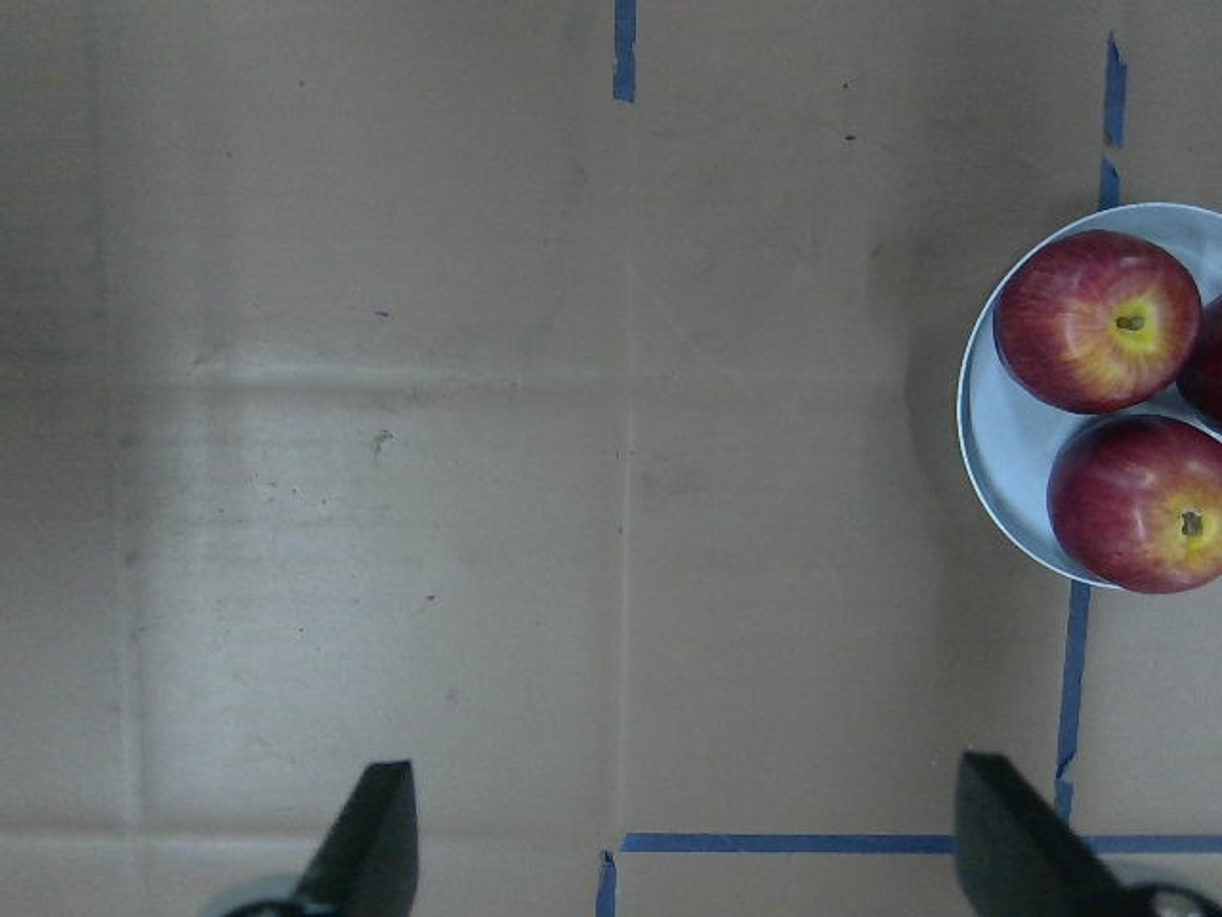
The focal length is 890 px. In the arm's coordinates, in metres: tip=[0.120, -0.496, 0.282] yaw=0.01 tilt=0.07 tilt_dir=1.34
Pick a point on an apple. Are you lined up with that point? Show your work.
Apple: at (1096, 316)
Where the gripper would land: (631, 549)
Error right in the image ≈ 0.189 m
Error up in the image ≈ 0.103 m
Image right, in the arm's axes = (cos(yaw), sin(yaw)) = (cos(0.01), sin(0.01)) = (1.000, 0.010)
Image up, in the arm's axes = (-sin(yaw), cos(yaw)) = (-0.010, 1.000)
Move = error right · image right + error up · image up = 0.189 · (1.000, 0.010) + 0.103 · (-0.010, 1.000) = (0.188, 0.105) m
New position = tip + move = (0.120, -0.496) + (0.188, 0.105) = (0.308, -0.391) m
Distance to move = √(0.188² + 0.105²) = 0.215 m
Lined up (within 0.02 m)? 0.215 ≥ 0.02, so no
